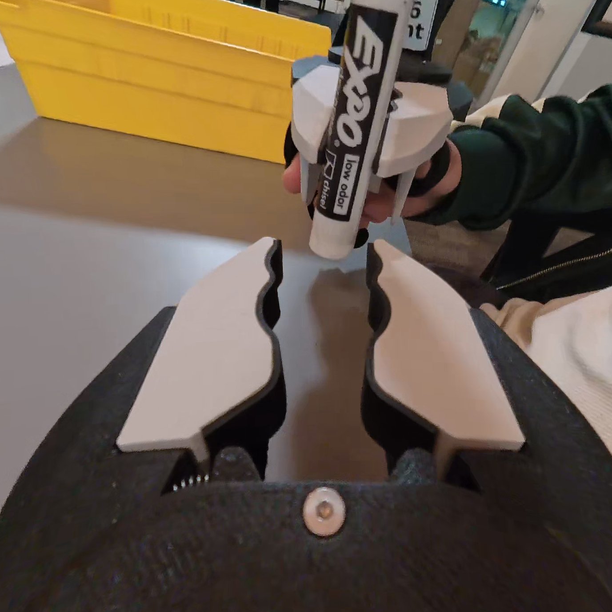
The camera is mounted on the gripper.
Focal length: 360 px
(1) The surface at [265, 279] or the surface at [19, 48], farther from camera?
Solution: The surface at [19, 48].
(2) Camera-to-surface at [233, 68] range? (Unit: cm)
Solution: 29.1 cm.
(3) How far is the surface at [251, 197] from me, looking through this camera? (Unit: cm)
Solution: 31.8 cm.
